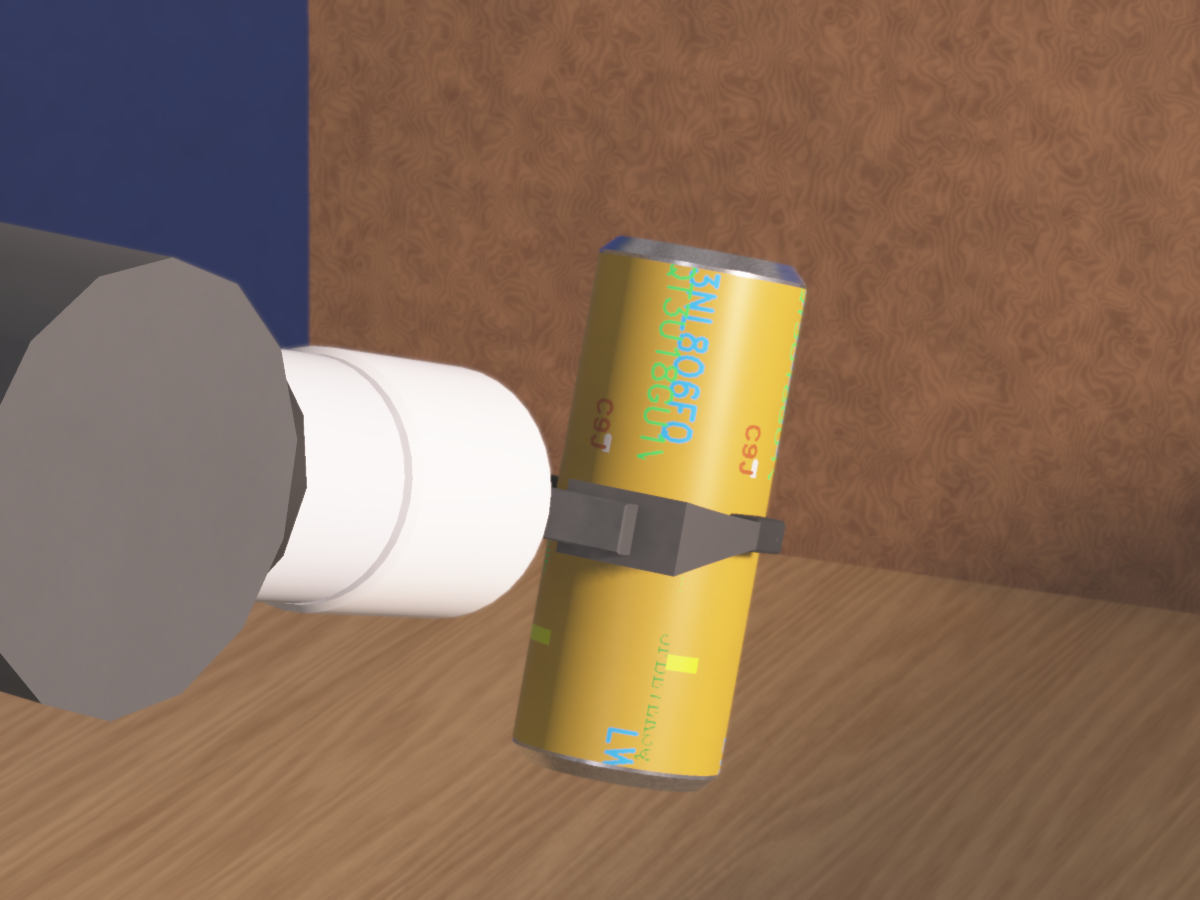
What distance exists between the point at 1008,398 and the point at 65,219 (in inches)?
83.14

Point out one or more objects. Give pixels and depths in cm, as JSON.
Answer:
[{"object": "can", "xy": [676, 435], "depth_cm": 97.2}]

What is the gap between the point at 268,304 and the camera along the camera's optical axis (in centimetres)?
405.3

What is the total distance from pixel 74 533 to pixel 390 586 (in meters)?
0.151

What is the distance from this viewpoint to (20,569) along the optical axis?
0.698m

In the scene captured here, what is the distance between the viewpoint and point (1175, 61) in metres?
2.062

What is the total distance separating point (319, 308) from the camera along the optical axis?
230.2 centimetres

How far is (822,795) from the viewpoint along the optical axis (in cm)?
185.9

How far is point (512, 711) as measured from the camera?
196.4 cm

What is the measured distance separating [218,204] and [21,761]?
2.197 meters

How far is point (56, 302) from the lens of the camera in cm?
69.8

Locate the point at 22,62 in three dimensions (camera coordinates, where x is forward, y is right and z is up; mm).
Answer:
(4067, -594, 399)

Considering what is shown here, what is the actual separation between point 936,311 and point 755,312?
1184 millimetres

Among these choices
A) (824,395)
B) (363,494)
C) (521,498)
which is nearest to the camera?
(363,494)

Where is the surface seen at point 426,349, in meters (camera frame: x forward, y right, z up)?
(2.281, -0.100, 0.058)

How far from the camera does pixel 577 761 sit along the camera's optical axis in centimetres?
97.6

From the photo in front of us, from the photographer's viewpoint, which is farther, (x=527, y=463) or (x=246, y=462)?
(x=527, y=463)

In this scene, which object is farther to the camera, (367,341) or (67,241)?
(367,341)
